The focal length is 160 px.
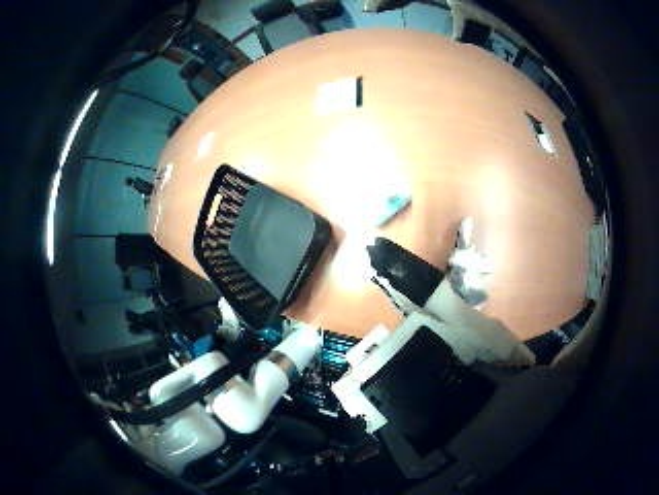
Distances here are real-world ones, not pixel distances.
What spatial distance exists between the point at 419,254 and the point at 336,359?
1.320 ft

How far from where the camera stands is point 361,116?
0.34 metres

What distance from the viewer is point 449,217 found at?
27.8 centimetres

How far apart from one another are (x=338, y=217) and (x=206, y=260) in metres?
0.42

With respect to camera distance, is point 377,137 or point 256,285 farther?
point 256,285

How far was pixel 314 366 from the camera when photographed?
436mm

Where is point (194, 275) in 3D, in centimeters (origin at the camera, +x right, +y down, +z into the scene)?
(-239.7, 60.0, 227.2)

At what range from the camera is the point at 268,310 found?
0.38 m

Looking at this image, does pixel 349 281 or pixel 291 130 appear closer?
pixel 349 281

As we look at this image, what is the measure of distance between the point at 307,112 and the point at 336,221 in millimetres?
377

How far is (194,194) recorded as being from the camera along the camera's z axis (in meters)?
0.65

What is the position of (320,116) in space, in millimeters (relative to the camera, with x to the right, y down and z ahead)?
(-15, -382, 386)

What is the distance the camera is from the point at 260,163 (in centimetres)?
46.4

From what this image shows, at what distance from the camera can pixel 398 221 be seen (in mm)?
322

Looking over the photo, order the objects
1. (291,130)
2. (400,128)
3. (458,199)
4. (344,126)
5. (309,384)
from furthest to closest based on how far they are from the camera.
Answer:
(309,384), (291,130), (344,126), (400,128), (458,199)

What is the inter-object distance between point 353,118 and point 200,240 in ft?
1.93

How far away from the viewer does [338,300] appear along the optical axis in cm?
37.4

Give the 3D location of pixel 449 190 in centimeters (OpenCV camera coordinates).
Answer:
(27.9, -11.6, 27.5)

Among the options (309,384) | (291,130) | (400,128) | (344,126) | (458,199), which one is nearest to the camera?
(458,199)

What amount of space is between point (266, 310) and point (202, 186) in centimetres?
68.6

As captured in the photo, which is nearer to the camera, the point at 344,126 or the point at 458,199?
the point at 458,199

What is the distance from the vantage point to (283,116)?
43.6 cm

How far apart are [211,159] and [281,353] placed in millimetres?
867
